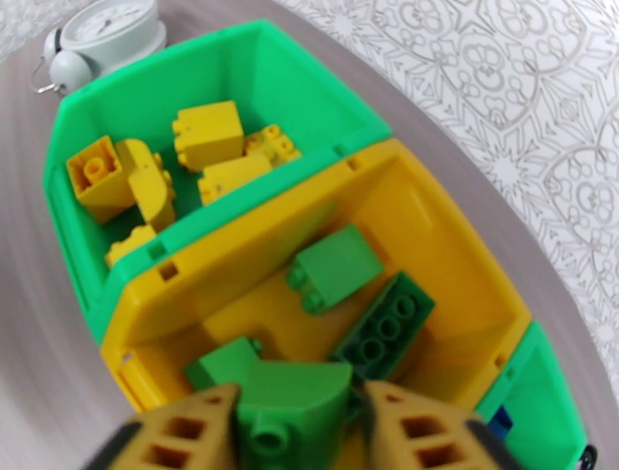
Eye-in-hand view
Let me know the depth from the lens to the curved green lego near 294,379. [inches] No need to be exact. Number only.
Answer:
4
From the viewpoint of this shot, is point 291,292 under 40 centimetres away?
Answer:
Yes.
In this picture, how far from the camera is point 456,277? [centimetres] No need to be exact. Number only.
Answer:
16
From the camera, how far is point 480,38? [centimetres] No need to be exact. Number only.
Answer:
21
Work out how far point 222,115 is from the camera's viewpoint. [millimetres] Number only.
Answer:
191
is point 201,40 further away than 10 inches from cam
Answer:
No.
